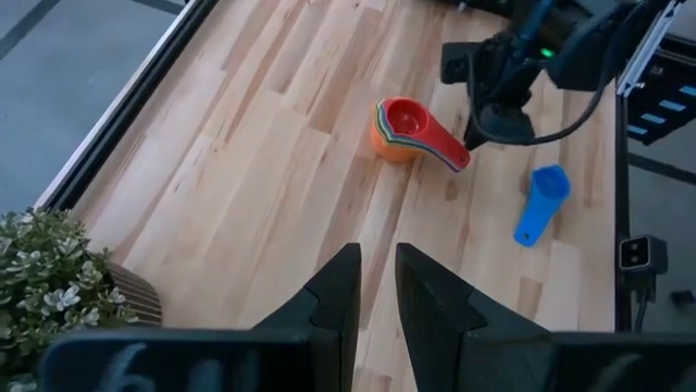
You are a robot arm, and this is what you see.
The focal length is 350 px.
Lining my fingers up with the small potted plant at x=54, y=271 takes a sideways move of 22.3 centimeters to the left.
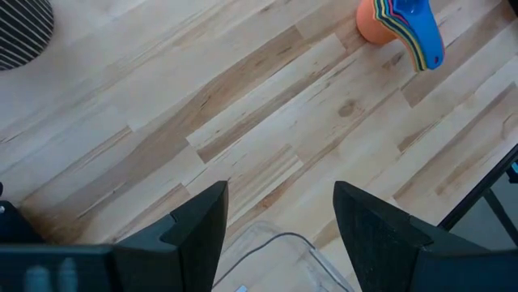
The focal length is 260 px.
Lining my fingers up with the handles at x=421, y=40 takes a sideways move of 21.1 centimeters to the right.
